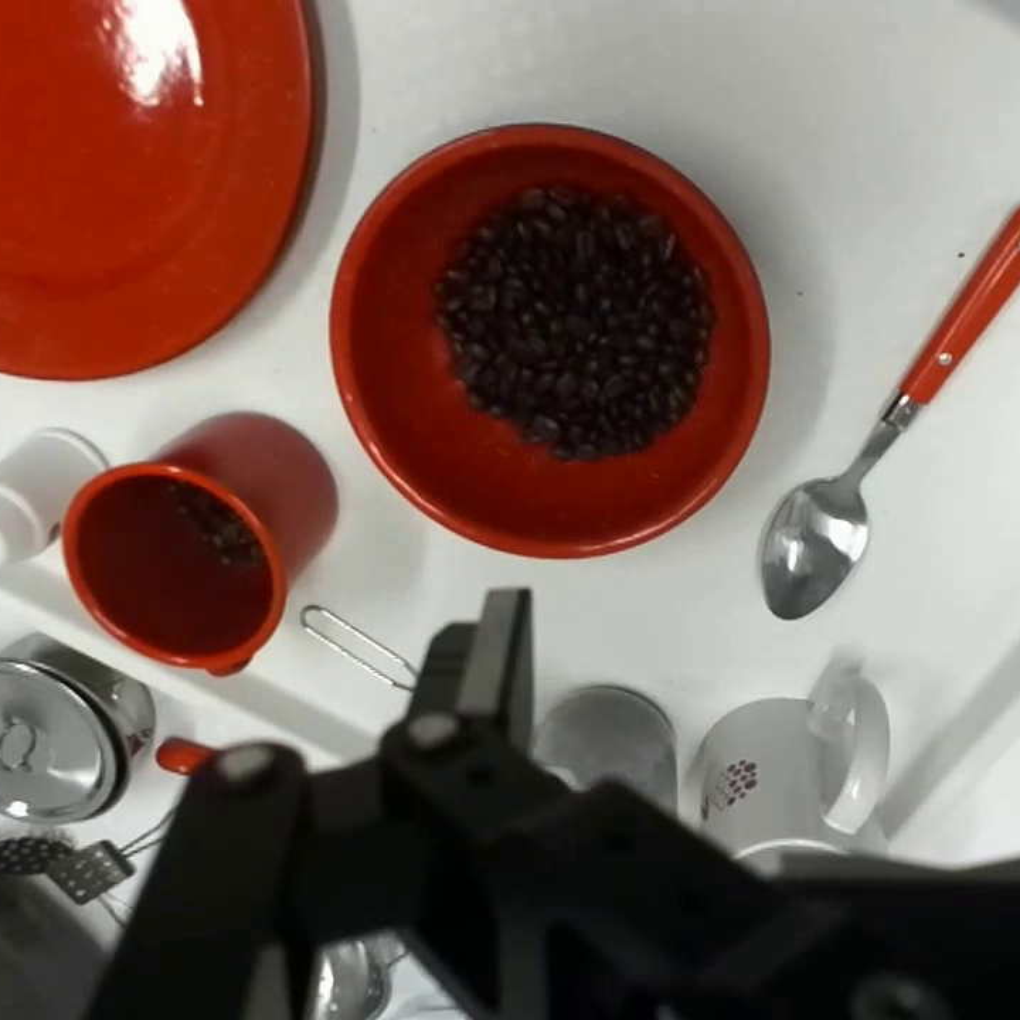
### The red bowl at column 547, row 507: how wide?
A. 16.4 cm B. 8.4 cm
A. 16.4 cm

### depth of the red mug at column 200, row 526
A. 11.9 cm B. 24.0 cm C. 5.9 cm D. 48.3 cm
D. 48.3 cm

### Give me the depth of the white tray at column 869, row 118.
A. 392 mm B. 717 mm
A. 392 mm

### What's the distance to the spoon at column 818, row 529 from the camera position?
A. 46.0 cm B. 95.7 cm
A. 46.0 cm

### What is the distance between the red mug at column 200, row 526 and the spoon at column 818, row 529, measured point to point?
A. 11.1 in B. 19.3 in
A. 11.1 in

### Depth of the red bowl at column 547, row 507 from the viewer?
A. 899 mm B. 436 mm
B. 436 mm

